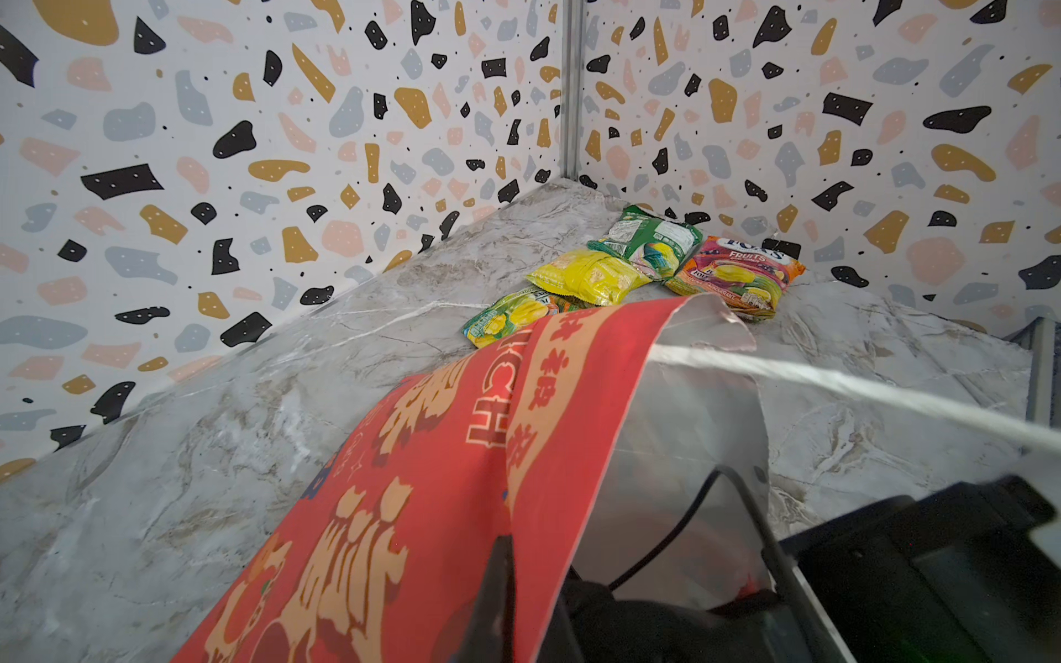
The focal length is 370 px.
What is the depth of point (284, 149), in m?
0.449
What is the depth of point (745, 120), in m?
0.558
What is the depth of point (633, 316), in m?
0.108
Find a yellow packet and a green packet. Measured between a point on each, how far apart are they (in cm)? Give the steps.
Yellow packet: at (587, 274), depth ≈ 47.3 cm
Green packet: at (528, 305), depth ≈ 46.5 cm
Gap across the image ≈ 8.4 cm
Depth gap = 47.3 - 46.5 = 0.8 cm
Distance = √(gap across the image² + depth gap²) = √(8.4² + 0.8²) = 8.4 cm
